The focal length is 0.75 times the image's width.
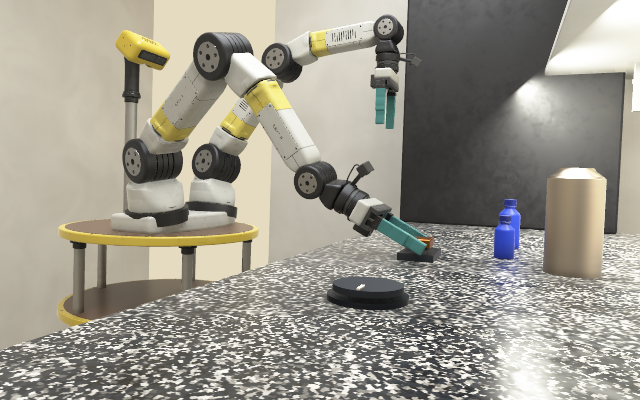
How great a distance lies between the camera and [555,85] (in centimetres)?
169.6

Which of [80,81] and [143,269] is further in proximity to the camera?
[143,269]

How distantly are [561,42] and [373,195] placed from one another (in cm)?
122.5

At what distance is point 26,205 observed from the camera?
2362 mm

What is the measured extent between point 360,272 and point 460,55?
1.296 m

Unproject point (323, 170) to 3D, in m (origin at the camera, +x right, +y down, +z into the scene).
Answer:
(0.007, -0.062, 1.007)

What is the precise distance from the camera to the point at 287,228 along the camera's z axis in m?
2.578

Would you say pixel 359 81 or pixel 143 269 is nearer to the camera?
pixel 359 81

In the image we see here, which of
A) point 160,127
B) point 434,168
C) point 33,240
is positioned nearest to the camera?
point 160,127

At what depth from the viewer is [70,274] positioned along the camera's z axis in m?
2.621

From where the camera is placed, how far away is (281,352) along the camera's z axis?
1.351 feet

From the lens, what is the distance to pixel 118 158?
9.544 feet

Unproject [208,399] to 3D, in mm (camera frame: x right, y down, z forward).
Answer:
(-74, 132, 320)

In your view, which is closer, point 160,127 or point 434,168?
point 160,127

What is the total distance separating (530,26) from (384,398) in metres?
1.734

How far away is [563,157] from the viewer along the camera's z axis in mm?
1692

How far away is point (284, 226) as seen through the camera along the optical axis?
8.479ft

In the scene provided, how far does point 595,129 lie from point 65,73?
248.8cm

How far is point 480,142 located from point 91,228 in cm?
134.5

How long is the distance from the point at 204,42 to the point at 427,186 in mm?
1100

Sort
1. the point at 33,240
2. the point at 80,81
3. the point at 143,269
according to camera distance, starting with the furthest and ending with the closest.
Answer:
the point at 143,269 > the point at 80,81 > the point at 33,240

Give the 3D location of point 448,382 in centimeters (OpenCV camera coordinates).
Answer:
(9.6, 13.6, 36.0)

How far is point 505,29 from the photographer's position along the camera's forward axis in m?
1.751
